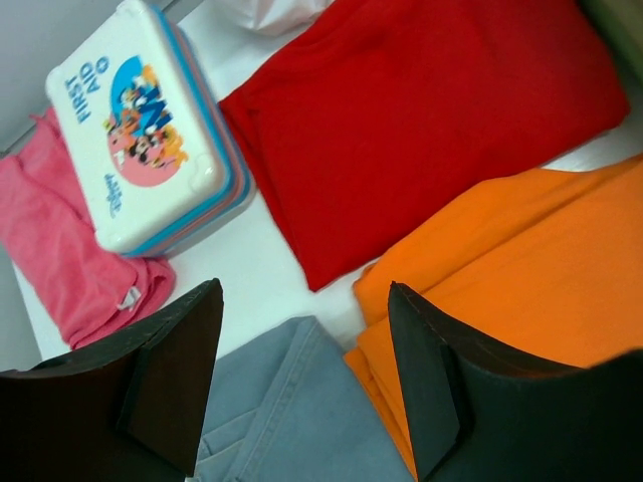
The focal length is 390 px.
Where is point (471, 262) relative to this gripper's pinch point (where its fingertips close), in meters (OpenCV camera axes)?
(0.114, -0.003, 0.138)

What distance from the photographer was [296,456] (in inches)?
13.31

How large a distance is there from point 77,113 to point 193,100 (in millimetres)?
123

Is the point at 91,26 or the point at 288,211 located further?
the point at 91,26

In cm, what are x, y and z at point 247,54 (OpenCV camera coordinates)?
(-7.8, -18.9, 39.5)

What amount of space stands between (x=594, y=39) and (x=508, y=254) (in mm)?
155

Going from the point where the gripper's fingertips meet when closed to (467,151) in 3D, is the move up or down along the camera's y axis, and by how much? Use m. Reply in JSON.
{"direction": "up", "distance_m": 0.086}

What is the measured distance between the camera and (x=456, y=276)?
0.288m

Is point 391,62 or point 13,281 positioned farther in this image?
point 13,281

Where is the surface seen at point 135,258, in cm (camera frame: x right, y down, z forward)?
(-19.4, 1.7, 40.0)

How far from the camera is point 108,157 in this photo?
35.0cm

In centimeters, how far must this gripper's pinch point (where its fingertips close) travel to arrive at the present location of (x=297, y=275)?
21.5

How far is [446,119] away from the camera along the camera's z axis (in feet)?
0.997

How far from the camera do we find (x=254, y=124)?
36.7 cm

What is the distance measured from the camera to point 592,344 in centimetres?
25.9

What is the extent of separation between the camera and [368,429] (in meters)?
0.315

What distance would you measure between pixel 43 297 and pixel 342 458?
0.376 metres

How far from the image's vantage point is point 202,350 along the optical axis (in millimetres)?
119

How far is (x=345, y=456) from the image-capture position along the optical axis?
1.051ft

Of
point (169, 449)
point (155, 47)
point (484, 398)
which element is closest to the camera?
point (484, 398)

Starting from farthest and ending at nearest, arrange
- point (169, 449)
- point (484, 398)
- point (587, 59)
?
point (587, 59) → point (169, 449) → point (484, 398)

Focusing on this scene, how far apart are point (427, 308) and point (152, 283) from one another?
0.355 meters

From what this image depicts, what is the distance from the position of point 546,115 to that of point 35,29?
0.523m

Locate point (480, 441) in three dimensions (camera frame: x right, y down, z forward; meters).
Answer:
(0.026, 0.034, 0.065)

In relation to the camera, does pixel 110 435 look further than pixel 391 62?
No

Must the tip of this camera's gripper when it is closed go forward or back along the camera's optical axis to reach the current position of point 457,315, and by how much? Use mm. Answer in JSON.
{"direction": "forward", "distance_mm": 135}

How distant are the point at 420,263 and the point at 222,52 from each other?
299 millimetres
